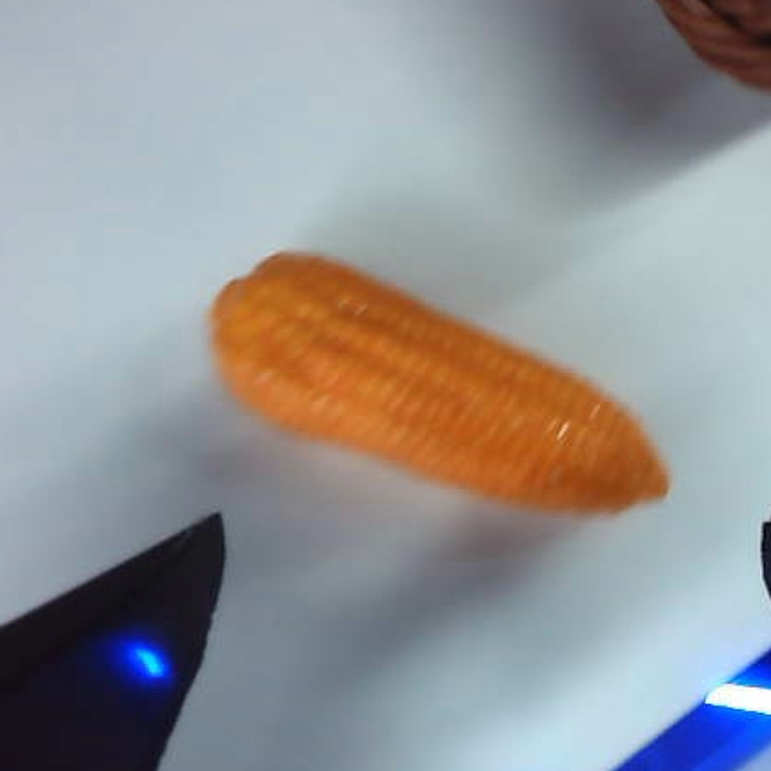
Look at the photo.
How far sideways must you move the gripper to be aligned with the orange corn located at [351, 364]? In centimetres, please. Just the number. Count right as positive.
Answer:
-4
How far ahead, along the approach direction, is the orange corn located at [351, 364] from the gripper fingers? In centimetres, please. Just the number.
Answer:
9
